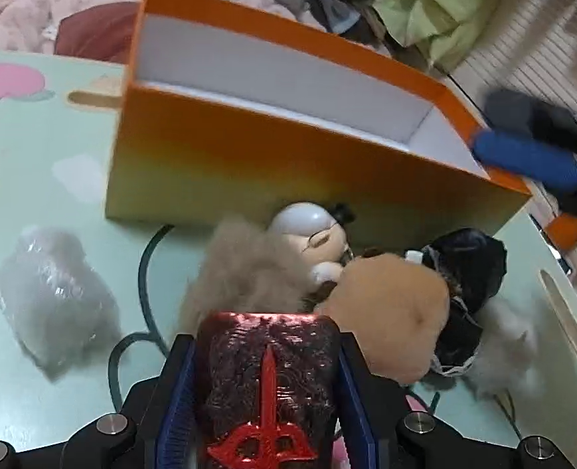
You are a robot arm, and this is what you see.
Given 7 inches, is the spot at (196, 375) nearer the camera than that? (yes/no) yes
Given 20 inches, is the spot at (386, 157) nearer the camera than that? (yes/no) yes
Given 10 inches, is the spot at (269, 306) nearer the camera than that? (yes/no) yes
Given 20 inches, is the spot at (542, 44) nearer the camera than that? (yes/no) no
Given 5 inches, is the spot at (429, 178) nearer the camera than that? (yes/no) no
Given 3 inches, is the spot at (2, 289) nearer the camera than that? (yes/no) no
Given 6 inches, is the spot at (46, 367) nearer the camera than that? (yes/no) yes
